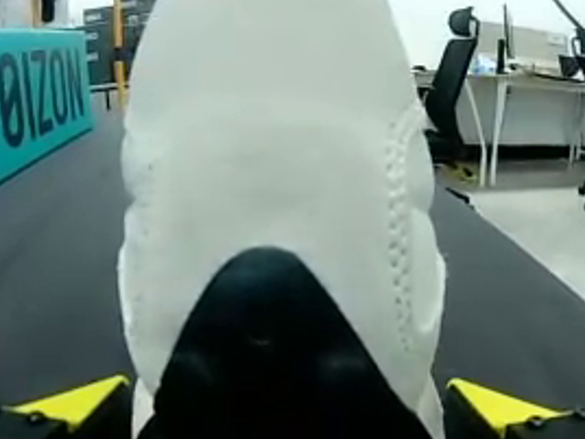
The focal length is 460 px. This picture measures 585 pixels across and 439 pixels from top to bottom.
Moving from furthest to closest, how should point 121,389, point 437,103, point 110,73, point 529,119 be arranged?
point 529,119 > point 110,73 > point 437,103 > point 121,389

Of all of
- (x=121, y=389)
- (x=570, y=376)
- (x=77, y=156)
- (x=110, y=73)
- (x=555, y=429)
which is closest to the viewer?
(x=555, y=429)

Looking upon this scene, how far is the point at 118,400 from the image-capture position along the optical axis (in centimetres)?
9.1

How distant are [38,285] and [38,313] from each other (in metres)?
0.029

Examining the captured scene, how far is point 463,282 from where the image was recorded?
0.686ft

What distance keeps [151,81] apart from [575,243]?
2.411 m

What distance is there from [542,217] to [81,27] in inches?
120.34

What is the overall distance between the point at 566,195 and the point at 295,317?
126.36 inches

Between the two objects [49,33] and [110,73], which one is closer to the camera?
[49,33]

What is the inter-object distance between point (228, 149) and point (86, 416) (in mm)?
56

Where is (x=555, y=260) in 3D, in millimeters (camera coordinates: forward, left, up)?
(1836, -1190, -182)

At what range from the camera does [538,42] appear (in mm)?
3223

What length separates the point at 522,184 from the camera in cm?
289.0

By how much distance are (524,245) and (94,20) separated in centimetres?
280.8

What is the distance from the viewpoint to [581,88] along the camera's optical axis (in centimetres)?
289.1

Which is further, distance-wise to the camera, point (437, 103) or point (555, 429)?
point (437, 103)

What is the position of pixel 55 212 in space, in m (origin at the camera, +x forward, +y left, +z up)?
(0.307, 0.174, 0.005)

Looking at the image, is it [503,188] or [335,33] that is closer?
[335,33]

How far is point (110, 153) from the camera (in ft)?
1.626

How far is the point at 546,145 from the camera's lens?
3426 mm

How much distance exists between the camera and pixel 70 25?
8.449ft

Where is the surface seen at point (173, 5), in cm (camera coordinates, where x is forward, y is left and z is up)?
(7.2, 2.0, 3.7)

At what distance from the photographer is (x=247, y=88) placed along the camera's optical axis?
0.234 ft
